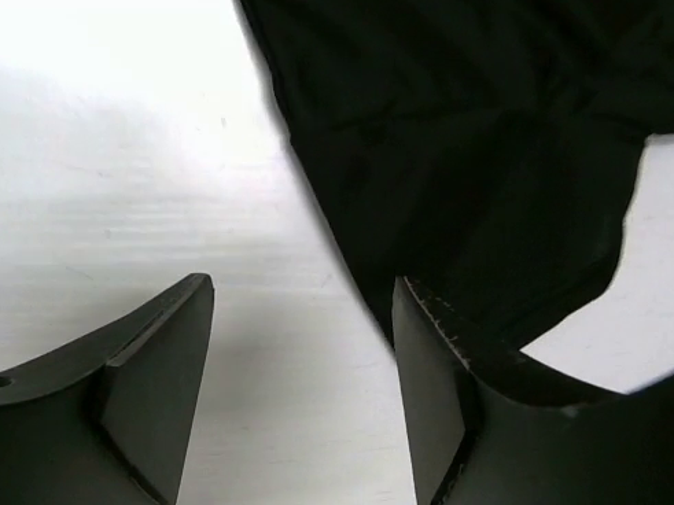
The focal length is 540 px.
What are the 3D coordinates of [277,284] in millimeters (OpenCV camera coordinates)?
(-23, 13, 213)

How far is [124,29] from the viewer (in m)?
0.18

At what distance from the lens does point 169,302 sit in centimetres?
11.8

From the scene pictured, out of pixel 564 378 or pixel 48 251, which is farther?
pixel 48 251

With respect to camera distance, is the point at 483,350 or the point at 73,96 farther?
the point at 73,96

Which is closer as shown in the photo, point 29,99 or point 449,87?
point 29,99

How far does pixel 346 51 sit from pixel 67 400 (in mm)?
167

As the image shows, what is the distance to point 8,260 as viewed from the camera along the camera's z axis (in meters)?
0.18

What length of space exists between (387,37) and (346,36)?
17mm

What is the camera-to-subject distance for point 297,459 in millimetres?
230

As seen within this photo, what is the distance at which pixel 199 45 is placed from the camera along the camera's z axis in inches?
7.36

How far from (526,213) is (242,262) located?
0.432ft

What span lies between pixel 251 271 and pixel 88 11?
0.11 meters

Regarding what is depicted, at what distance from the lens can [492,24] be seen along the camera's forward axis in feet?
0.73

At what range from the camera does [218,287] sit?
0.20m

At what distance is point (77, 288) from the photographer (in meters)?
0.19

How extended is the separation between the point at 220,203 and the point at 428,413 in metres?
0.12

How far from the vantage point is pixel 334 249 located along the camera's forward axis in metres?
0.22

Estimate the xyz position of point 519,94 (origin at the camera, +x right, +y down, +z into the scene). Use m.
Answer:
(0.080, -0.069, 0.234)

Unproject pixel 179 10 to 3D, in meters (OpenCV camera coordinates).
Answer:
(-0.055, -0.085, 0.183)

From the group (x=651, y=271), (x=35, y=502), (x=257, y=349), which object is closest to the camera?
(x=35, y=502)

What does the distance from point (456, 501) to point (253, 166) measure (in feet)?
0.48

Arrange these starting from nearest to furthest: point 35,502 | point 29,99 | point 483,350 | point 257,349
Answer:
point 35,502
point 483,350
point 29,99
point 257,349
